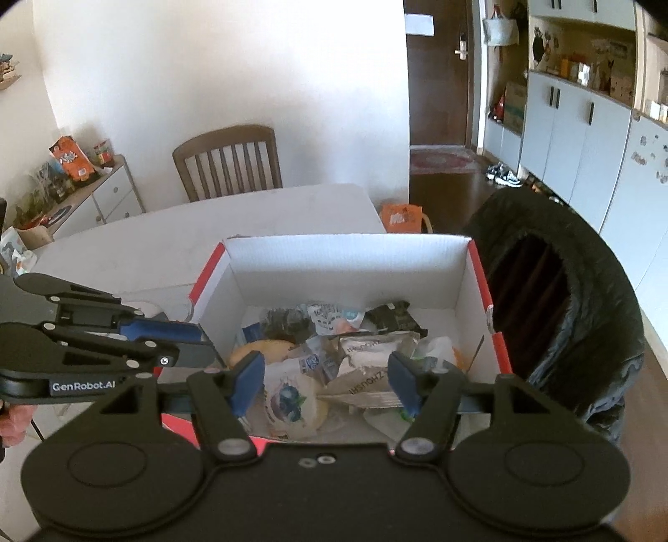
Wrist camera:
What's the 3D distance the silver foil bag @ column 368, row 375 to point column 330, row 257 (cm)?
14.5 cm.
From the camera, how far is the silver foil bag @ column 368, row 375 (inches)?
9.5 in.
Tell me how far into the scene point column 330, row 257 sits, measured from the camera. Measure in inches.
13.4 in.
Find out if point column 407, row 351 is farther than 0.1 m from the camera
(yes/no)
Yes.
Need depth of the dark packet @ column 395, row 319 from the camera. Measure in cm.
32.2 cm.
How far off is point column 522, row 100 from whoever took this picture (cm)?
172.5 cm.
